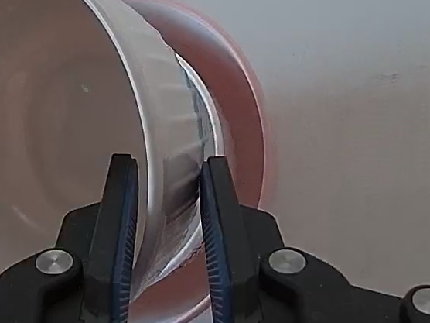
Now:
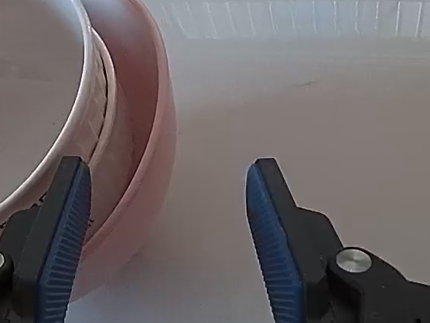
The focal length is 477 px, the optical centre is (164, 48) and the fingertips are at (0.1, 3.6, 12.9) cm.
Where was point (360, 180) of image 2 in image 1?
[429, 185]
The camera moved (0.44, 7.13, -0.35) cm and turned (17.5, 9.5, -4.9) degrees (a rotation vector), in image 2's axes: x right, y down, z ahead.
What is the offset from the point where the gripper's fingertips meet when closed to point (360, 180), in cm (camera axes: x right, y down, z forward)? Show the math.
In image 1: (429, 185)
Lens distortion: noticeable, but triangulation still works here
Corrected for the turn = (429, 185) rotated by (-17.5, -9.5, 4.9) degrees = (344, 367)
Shift in y = 367 − 180 = 187 px
Pixels from centre = 367 − 48 = 319 px
Depth = (focal length × move down − pixels from centre × move ahead) / shift = (477 × 7.13 − 319 × (-0.35)) / 187 = (3401.01 − (-111.65)) / 187 = 3512.66 / 187 = 18.8 cm
Right of the camera ≈ 8.4 cm
Down from the camera ≈ 5.6 cm
From the fingertips = (right, down, depth) − fingertips = (8.4, 5.6, 18.8) − (0.1, 3.6, 12.9) = (8.3, 2.0, 5.9) cm
Between the fingers? no
